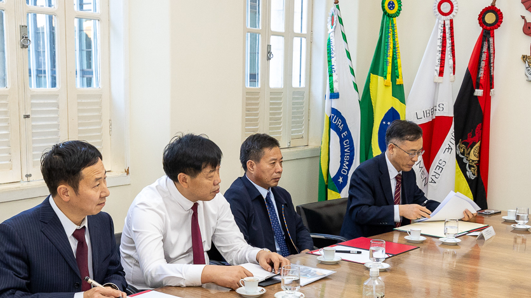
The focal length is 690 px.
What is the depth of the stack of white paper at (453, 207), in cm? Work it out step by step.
Opposite edges: (427, 218), (480, 208)
Real span ≈ 32.5 cm
Apparent span = √((480 − 427)² + (218 − 208)²) = 54 px
Distance from the camera = focal length × real span / apparent span = 690 × 32.5 / 54 = 415.3 cm
